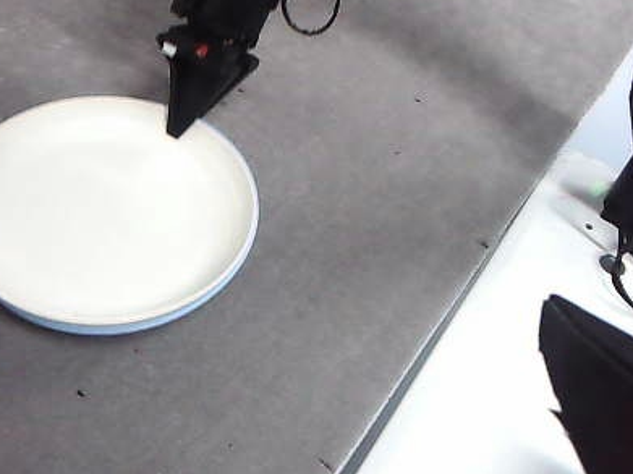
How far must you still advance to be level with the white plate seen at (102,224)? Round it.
about 38 centimeters

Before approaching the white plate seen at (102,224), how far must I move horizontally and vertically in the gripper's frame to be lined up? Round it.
left 12 centimeters, down 17 centimeters

